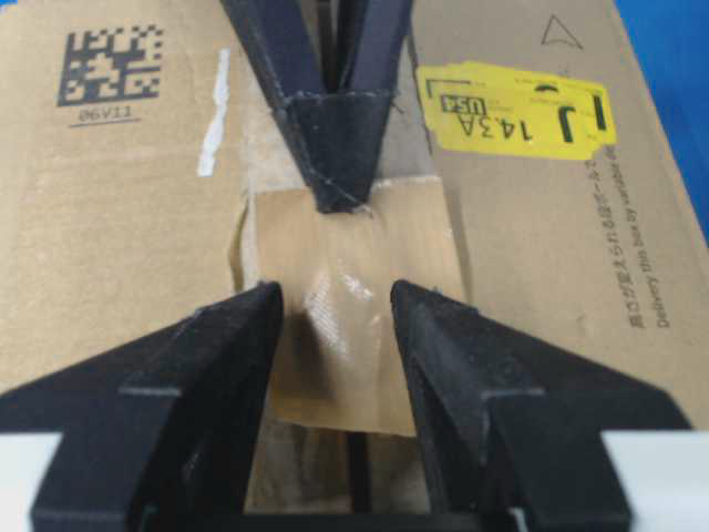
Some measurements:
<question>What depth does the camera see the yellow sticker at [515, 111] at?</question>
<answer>approx. 21.0 centimetres</answer>
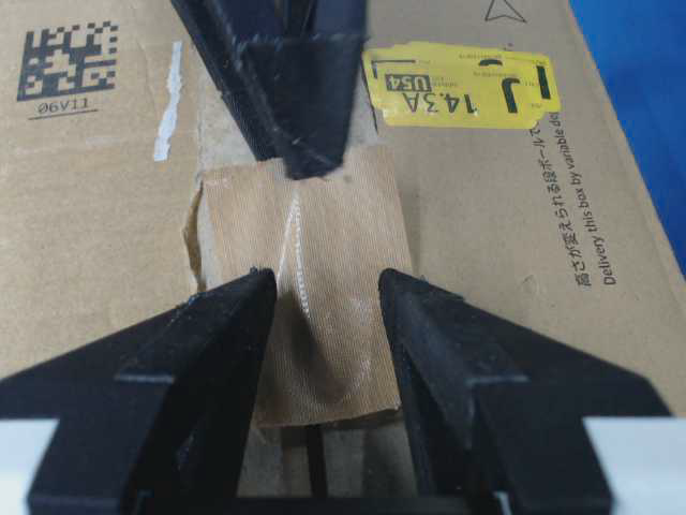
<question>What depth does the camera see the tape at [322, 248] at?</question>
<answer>approx. 16.1 centimetres</answer>
